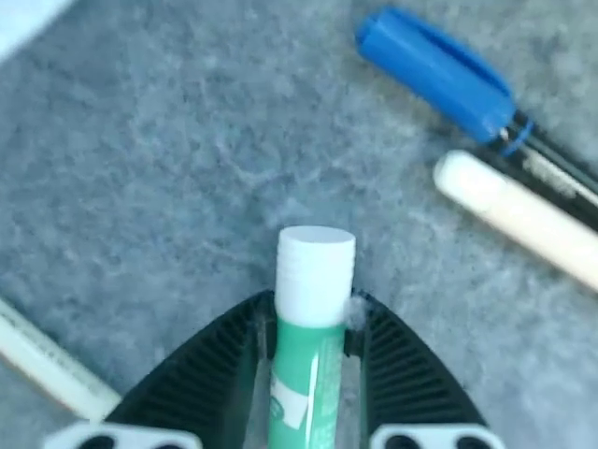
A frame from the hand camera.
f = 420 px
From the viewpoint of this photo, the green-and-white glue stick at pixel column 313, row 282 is 10 cm away.
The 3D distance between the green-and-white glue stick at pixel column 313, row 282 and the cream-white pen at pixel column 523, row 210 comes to 6 cm.
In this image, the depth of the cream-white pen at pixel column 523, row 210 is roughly 11 cm.
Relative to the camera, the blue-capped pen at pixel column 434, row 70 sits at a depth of 10 cm.
